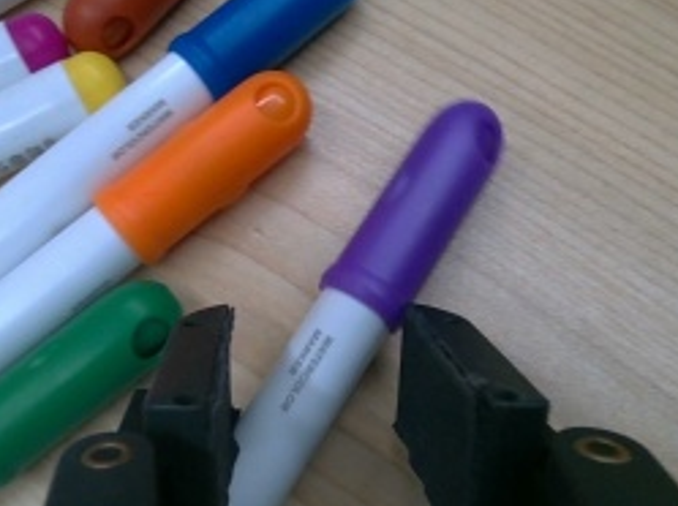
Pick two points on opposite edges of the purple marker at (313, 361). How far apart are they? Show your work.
Physical size ≈ 1.4 cm
Endpoints: (287, 345), (352, 385)
Size in the image = √((352 - 287)² + (385 - 345)²) = 76 px
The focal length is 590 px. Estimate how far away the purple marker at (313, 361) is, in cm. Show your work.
Depth = focal length · physical size / size in the image = 590 · 1.4 / 76 = 10.9 cm
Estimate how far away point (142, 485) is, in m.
0.062
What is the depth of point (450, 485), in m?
0.075
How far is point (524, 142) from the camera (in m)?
0.125
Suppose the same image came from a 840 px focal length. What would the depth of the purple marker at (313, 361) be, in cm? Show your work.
Depth = focal length · physical size / size in the image = 840 · 1.4 / 76 = 15.5 cm
